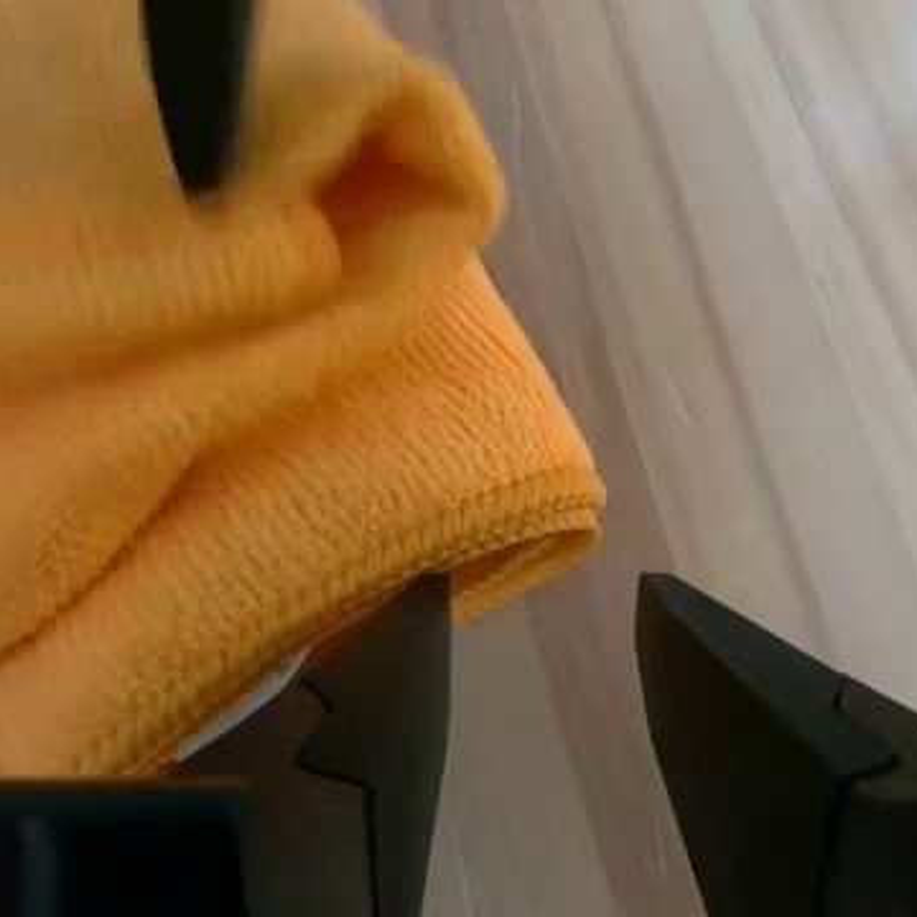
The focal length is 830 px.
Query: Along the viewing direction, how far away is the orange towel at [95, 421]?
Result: Close to 0.095 m.
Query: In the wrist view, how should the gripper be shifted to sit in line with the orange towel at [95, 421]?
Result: About 0.055 m to the left and 0.027 m up.
